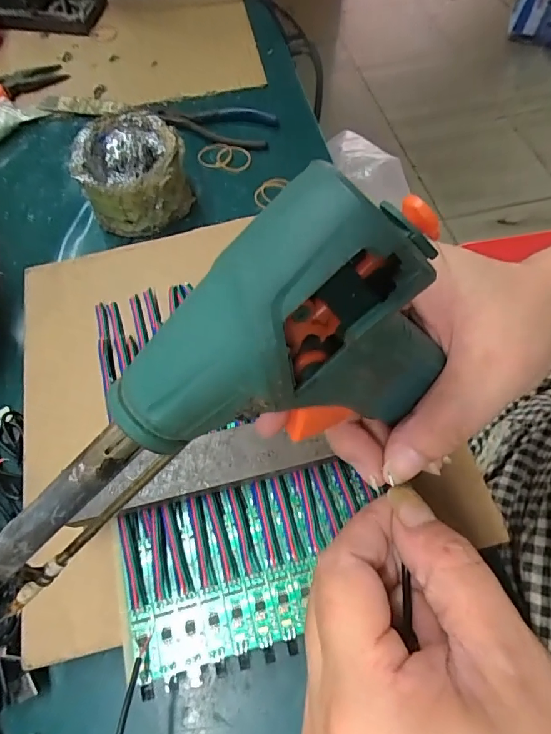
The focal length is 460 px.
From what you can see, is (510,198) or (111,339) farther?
(510,198)

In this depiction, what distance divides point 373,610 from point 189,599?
13.7cm

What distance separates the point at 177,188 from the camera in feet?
1.264

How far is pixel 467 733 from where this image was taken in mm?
109

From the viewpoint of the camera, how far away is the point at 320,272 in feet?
0.340

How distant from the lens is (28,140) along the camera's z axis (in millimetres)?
461

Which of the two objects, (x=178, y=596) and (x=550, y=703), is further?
(x=178, y=596)

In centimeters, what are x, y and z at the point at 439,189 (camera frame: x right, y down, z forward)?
(50.7, -55.0, 142.0)

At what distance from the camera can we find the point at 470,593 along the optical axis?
13.3cm

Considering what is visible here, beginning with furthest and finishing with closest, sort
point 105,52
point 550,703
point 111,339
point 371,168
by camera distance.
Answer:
1. point 371,168
2. point 105,52
3. point 111,339
4. point 550,703

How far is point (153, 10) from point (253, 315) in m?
0.629

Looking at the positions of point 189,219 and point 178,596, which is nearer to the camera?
point 178,596

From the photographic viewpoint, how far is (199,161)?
437 mm

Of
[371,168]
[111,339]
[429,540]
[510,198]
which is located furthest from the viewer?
[510,198]

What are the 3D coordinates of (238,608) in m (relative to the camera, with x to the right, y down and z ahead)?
(-0.019, 0.122, 0.233)

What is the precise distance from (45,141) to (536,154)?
1.689m

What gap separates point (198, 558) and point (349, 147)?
2.219 ft

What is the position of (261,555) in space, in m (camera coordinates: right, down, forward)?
(-0.007, 0.100, 0.244)

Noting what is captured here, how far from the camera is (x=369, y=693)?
11.5 centimetres

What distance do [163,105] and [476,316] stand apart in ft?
1.444

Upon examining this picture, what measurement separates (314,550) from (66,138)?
0.456m

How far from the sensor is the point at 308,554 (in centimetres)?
24.2

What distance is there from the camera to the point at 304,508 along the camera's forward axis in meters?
0.252
